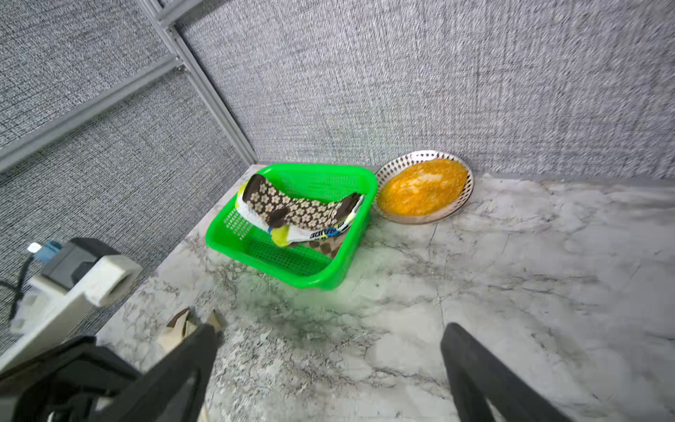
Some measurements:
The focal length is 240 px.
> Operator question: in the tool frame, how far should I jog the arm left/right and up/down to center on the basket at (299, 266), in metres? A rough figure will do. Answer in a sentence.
Aligning the claw with the basket at (299, 266) in gripper coordinates takes 0.07 meters left and 0.26 meters down.
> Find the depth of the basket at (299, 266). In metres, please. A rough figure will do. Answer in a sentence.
The camera depth at the basket at (299, 266) is 0.52 meters.
